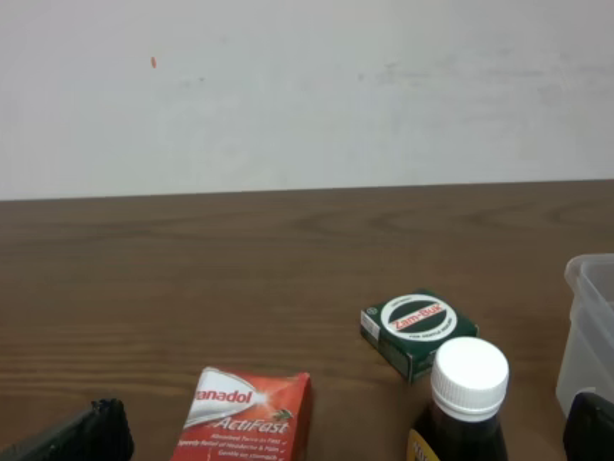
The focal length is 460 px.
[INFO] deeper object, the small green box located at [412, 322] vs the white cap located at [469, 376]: The small green box.
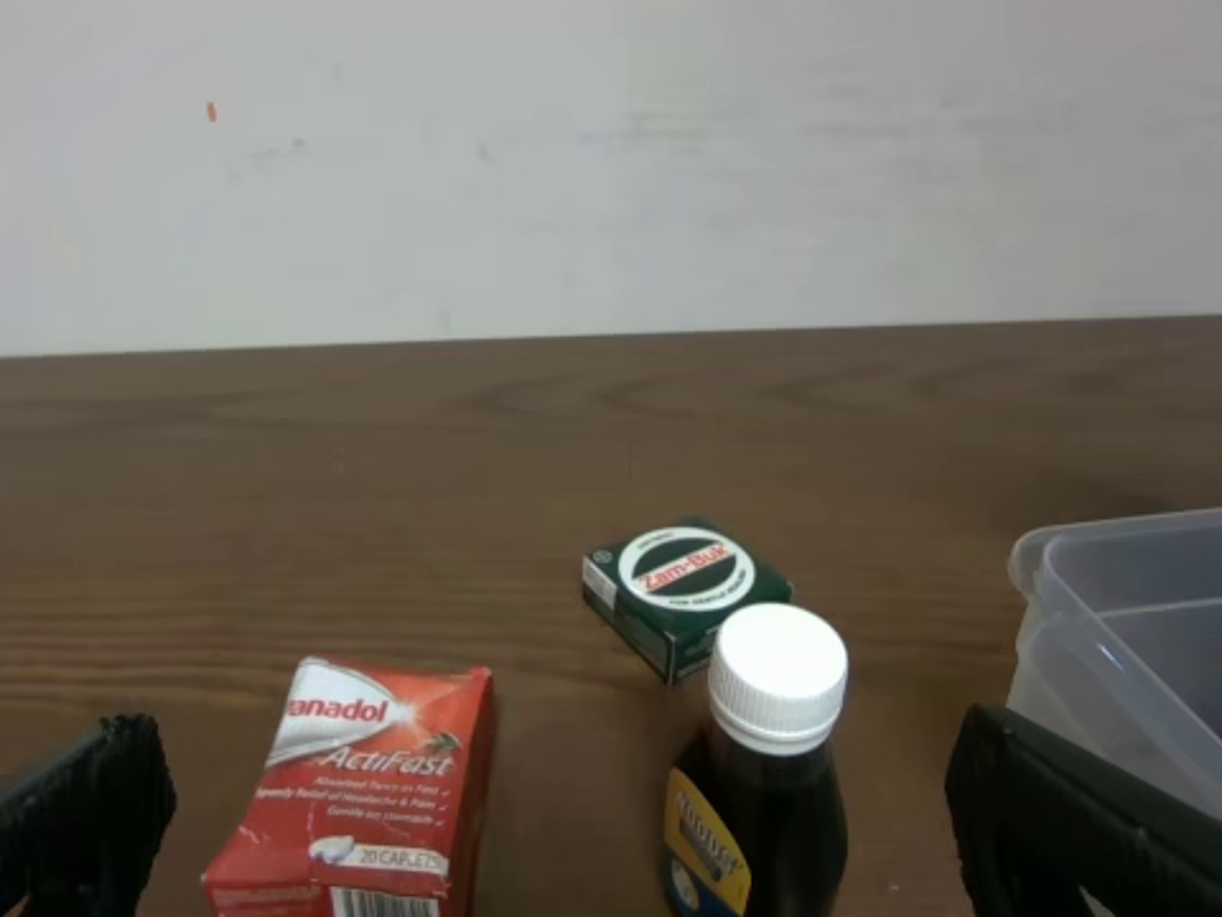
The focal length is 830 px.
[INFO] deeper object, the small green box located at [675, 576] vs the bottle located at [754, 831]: The small green box.
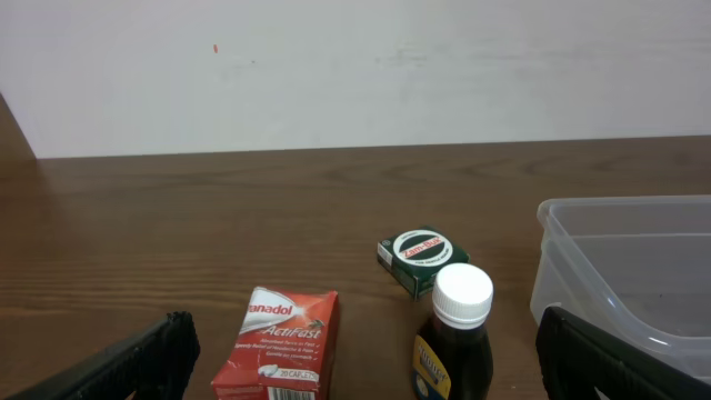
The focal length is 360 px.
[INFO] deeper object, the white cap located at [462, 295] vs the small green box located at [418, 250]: The small green box.
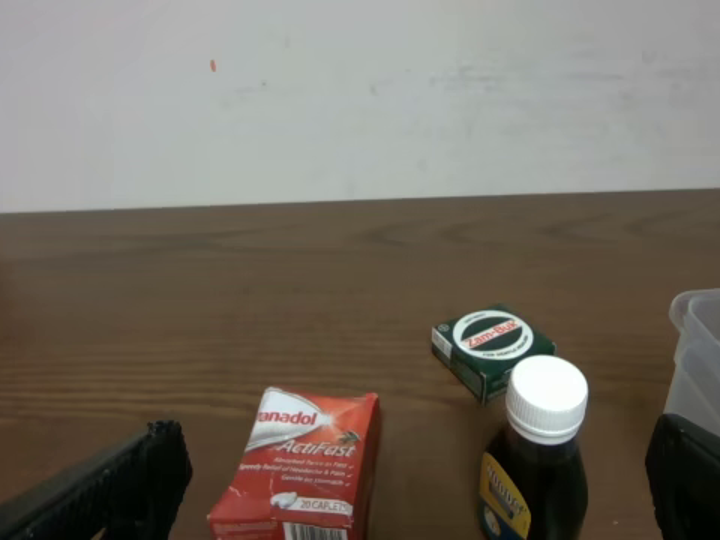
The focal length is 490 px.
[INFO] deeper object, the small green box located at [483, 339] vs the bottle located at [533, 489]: The small green box.
